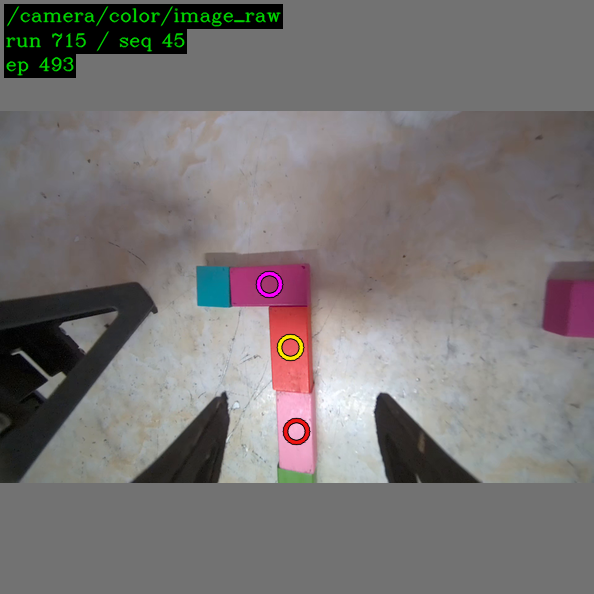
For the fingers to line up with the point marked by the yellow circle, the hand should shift 0.6 centimetres to the left.
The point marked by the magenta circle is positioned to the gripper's left.
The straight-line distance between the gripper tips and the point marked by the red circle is 8.8 centimetres.
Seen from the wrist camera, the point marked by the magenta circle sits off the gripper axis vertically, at 2.3 centimetres up.
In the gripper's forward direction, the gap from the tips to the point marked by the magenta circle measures 8.4 centimetres.
